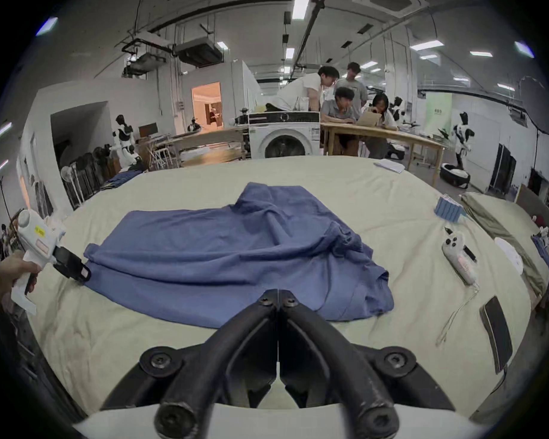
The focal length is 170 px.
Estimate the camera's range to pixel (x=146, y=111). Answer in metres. 3.648
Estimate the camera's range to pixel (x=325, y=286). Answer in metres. 0.225
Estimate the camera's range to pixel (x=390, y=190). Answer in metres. 0.496
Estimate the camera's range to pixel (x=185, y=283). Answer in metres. 0.240
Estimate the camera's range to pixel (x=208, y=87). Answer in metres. 4.528
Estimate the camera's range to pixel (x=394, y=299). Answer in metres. 0.195
